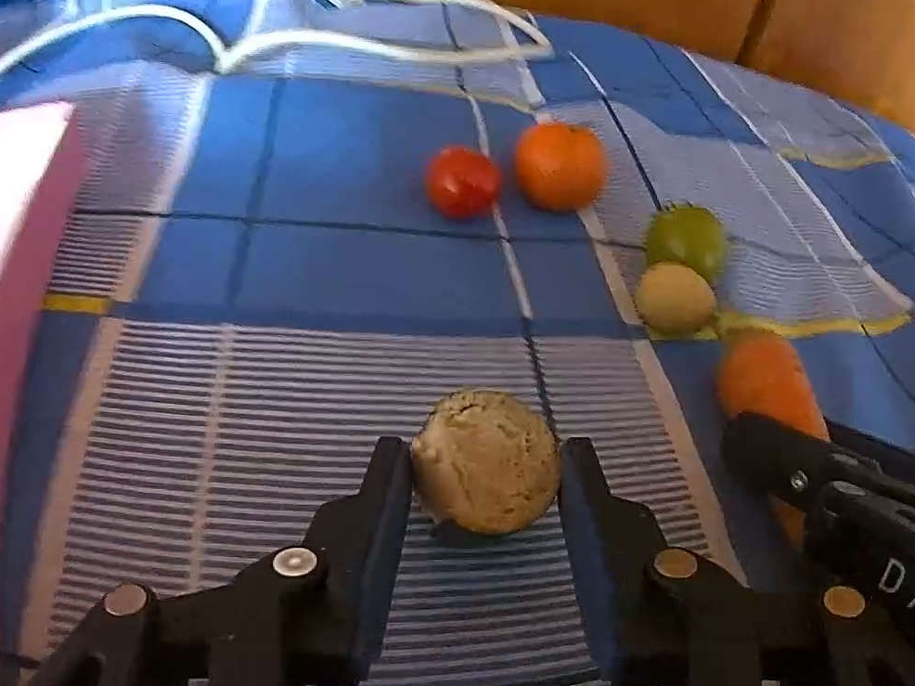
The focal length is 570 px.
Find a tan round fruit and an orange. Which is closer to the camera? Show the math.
Tan round fruit: pixel (674, 299), depth ≈ 18.5 cm
Orange: pixel (560, 165), depth ≈ 21.9 cm
Compare the depths: 18.5 < 21.9
Closer: tan round fruit
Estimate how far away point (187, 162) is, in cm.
20.7
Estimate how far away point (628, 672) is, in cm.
6.2
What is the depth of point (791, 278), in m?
0.24
